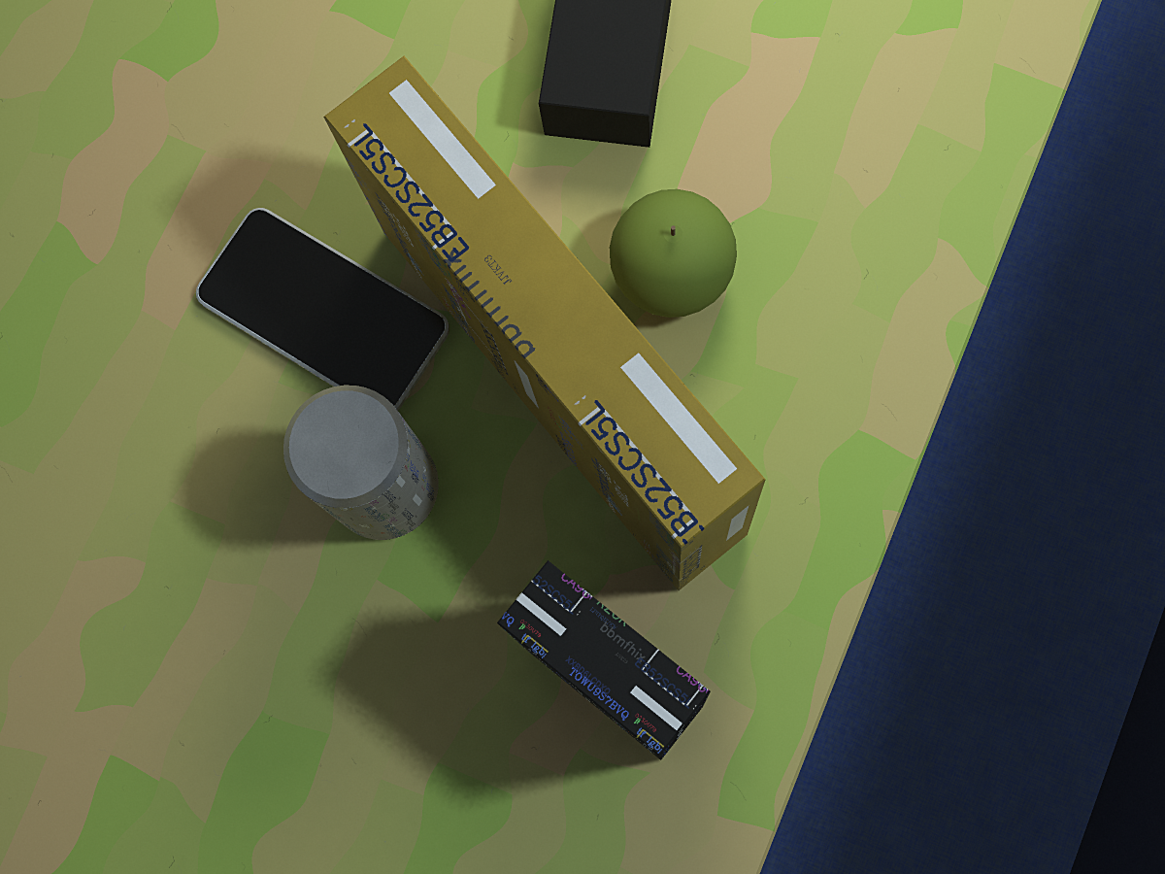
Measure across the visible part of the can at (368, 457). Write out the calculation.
True span ≈ 6.3 cm
Opposite edges: (313, 500), (410, 427)
Span in the image = √((410 − 313)² + (500 − 427)²) = 121 px
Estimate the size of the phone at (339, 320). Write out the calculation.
True span ≈ 14.9 cm
Opposite edges: (221, 250), (423, 371)
Span in the image = √((423 − 221)² + (371 − 250)²) = 235 px
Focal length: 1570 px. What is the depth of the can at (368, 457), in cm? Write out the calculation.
Distance from the camera = focal length × true span / span in the image = 1570 × 6.3 / 121 = 81.7 cm
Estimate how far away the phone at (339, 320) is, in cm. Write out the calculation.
Distance from the camera = focal length × true span / span in the image = 1570 × 14.9 / 235 = 99.5 cm
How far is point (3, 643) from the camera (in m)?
0.931
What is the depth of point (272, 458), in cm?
94.7
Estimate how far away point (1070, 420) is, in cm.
174.1
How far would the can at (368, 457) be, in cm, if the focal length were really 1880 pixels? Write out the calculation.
Distance from the camera = focal length × true span / span in the image = 1880 × 6.3 / 121 = 97.9 cm
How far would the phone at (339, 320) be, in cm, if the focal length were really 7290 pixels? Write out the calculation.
Distance from the camera = focal length × true span / span in the image = 7290 × 14.9 / 235 = 462.2 cm
